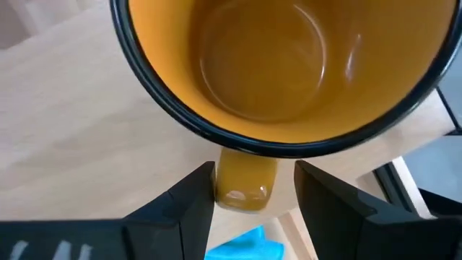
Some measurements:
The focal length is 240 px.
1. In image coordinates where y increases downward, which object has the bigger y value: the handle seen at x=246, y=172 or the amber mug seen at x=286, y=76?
the handle
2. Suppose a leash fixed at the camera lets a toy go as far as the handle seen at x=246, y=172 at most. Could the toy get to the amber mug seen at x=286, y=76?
no
